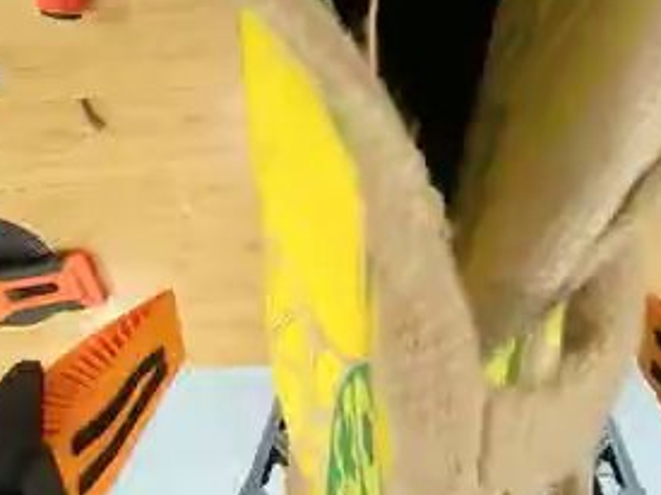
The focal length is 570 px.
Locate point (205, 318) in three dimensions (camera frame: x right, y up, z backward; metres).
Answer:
(-0.090, -0.050, -0.453)

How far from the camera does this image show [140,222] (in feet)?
1.376

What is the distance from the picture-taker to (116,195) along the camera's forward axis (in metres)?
0.412

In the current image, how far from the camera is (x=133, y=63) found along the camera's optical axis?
365 mm

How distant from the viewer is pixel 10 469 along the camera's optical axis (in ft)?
0.401

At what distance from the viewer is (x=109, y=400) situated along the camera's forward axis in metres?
0.152

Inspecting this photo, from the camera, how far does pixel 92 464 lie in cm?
14.5

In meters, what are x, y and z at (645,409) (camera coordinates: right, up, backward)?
(0.713, -0.367, -1.270)

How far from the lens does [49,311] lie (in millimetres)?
460

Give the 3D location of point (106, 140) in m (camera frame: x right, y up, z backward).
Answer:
(-0.144, 0.071, -0.393)

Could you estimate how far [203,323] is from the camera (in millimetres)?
456

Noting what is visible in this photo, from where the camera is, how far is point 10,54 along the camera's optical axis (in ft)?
1.228
